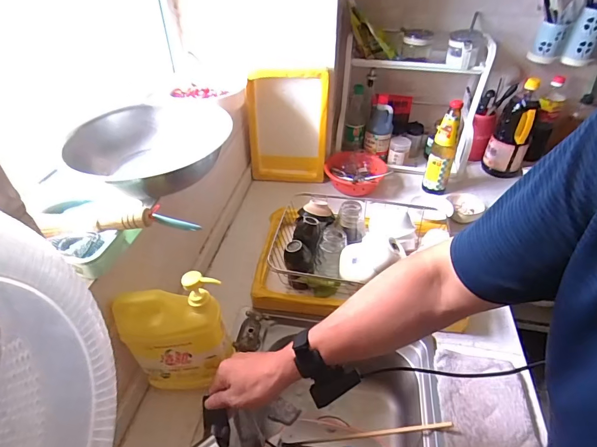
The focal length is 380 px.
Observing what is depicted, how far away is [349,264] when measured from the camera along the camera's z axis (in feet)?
2.533

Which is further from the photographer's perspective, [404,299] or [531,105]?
[531,105]

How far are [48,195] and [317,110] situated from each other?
0.795m

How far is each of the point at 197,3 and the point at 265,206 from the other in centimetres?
57.1

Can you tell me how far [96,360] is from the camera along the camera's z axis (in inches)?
5.38

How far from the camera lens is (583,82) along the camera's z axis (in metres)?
1.194

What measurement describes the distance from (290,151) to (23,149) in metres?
0.781

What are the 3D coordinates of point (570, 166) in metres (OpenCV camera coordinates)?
(0.193, -0.041, 0.268)

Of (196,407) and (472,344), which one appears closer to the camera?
(196,407)

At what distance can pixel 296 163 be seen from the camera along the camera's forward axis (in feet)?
4.045

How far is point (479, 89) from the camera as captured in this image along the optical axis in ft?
3.732

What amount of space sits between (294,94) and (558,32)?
0.748m

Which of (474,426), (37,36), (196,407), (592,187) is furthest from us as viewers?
(37,36)

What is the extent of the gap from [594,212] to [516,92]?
3.489 ft

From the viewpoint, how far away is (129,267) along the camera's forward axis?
2.610 ft

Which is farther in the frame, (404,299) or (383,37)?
(383,37)

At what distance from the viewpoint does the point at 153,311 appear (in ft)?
1.844

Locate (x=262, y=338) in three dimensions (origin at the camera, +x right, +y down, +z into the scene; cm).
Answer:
(-7.7, 24.4, 79.9)

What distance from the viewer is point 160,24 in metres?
0.967

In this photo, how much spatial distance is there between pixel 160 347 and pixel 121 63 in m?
0.806

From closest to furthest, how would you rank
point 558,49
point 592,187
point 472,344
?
point 592,187 → point 472,344 → point 558,49

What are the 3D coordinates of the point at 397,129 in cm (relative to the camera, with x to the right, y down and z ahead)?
(33.5, -31.8, 127.2)

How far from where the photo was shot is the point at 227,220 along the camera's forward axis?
41.24 inches
